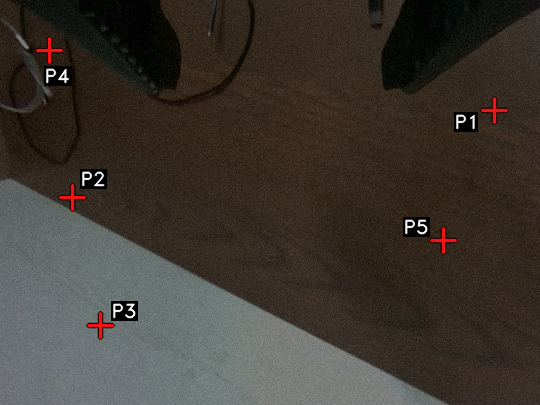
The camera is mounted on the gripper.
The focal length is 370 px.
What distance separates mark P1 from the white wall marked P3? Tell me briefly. Looks like 555 mm.
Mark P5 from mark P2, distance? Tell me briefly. That's roughly 737 mm.
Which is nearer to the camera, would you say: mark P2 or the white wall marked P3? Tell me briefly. The white wall marked P3, I think.
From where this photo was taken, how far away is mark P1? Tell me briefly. The camera is 341 mm from mark P1.
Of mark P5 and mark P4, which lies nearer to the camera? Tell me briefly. Mark P5, I think.
